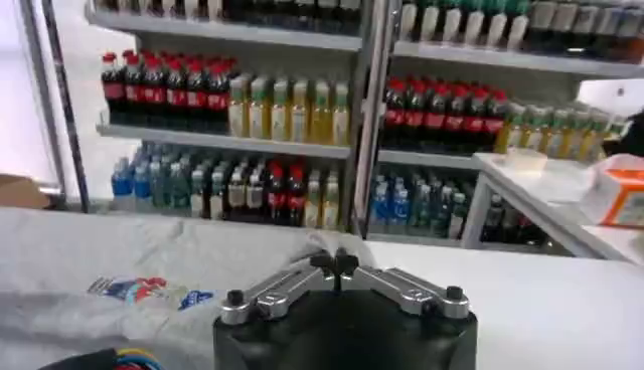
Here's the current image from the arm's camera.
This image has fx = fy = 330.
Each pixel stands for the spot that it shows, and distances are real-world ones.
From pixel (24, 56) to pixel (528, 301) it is 7.6 feet.
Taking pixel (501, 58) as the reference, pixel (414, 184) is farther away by 0.7 feet.
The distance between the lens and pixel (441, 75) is 4.4 feet.
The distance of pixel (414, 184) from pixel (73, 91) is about 5.9 feet.
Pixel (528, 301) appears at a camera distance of 1.2 feet.
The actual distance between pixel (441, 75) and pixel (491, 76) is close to 0.8 feet.
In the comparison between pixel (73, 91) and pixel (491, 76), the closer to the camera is pixel (491, 76).
